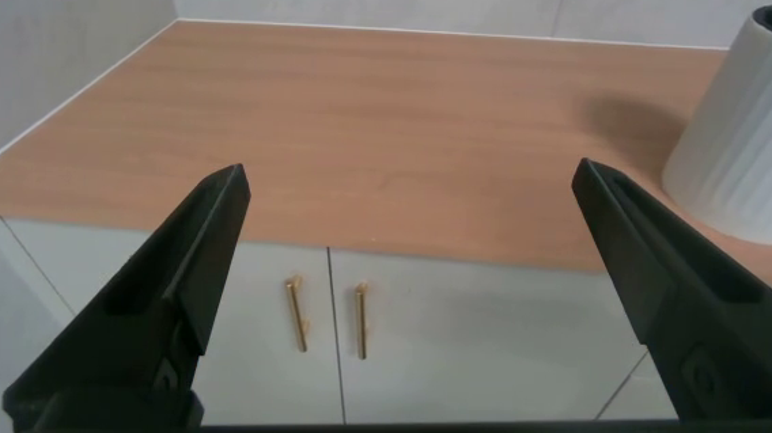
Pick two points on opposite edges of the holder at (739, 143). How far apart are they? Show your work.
Real size: about 21.3 cm
Edge pixels: (739, 33), (739, 238)
Size in pixels = 238 - 33 = 205 px
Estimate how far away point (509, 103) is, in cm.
68.1
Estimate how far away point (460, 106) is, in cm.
66.9
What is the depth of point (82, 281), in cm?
56.9
